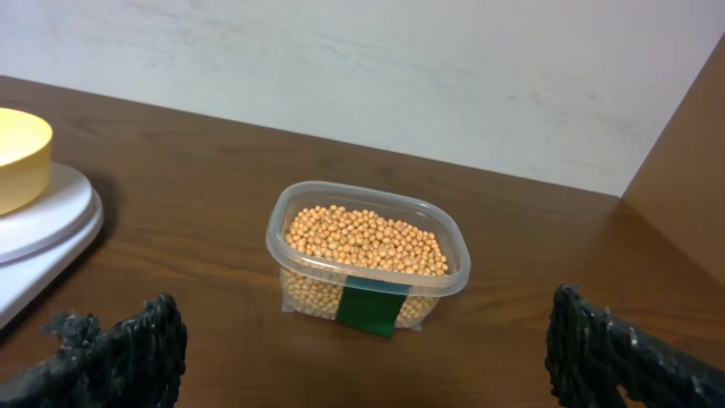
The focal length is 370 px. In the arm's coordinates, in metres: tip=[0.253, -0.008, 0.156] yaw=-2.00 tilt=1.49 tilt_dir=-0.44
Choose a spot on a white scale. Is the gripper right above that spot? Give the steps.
White scale: at (51, 228)
Where the gripper would land: below the image
Gap right in the image ~ -0.215 m
Gap up in the image ~ 0.161 m
Image right, in the arm's axes = (cos(yaw), sin(yaw)) = (cos(-2.00), sin(-2.00)) = (-0.416, -0.909)
Image up, in the arm's axes = (-sin(yaw), cos(yaw)) = (0.909, -0.416)
Move = gap right * image right + gap up * image up = -0.215 * (-0.416, -0.909) + 0.161 * (0.909, -0.416) = (0.236, 0.128) m
Target = tip + move = (0.253, -0.008) + (0.236, 0.128) = (0.489, 0.120) m
Length of the move = sqrt(0.236**2 + 0.128**2) = 0.268 m
Lined up (within 0.02 m)? 0.268 >= 0.02, so no
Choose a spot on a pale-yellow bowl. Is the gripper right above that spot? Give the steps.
Pale-yellow bowl: at (26, 130)
Where the gripper would land: below the image
Gap right in the image ~ -0.269 m
Gap up in the image ~ 0.223 m
Image right, in the arm's axes = (cos(yaw), sin(yaw)) = (cos(-2.00), sin(-2.00)) = (-0.416, -0.909)
Image up, in the arm's axes = (-sin(yaw), cos(yaw)) = (0.909, -0.416)
Move = gap right * image right + gap up * image up = -0.269 * (-0.416, -0.909) + 0.223 * (0.909, -0.416) = (0.315, 0.152) m
Target = tip + move = (0.253, -0.008) + (0.315, 0.152) = (0.568, 0.144) m
Length of the move = sqrt(0.315**2 + 0.152**2) = 0.350 m
Lined up (within 0.02 m)? 0.350 >= 0.02, so no
